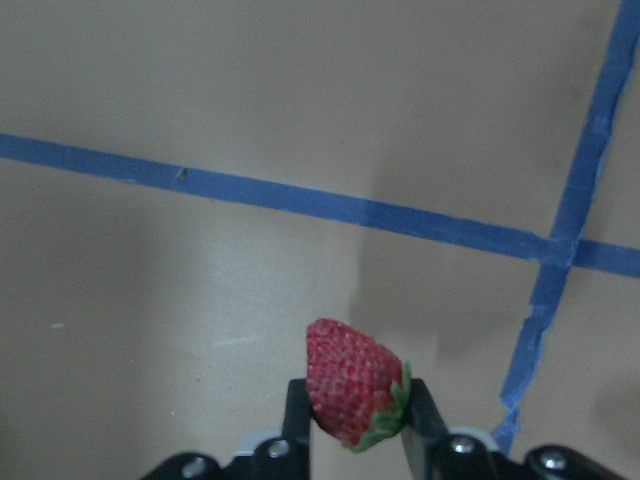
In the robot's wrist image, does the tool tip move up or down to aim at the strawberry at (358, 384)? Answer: up
